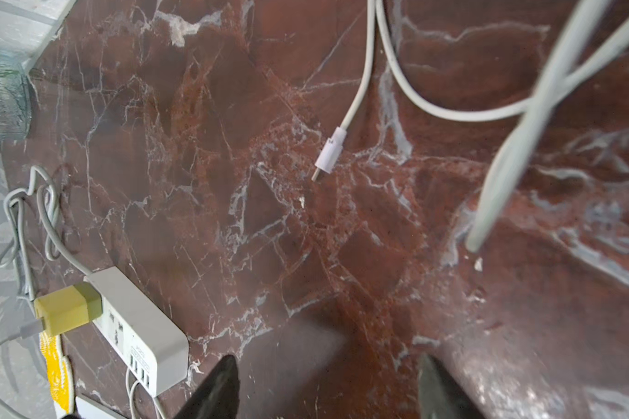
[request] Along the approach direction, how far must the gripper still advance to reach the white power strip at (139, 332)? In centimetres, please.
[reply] roughly 14.1cm
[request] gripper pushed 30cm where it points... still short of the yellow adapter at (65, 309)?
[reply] no
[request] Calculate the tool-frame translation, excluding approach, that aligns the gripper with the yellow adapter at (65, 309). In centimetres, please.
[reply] left 25.7cm, down 14.4cm
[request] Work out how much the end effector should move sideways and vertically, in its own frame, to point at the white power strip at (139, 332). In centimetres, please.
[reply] left 17.7cm, down 15.3cm
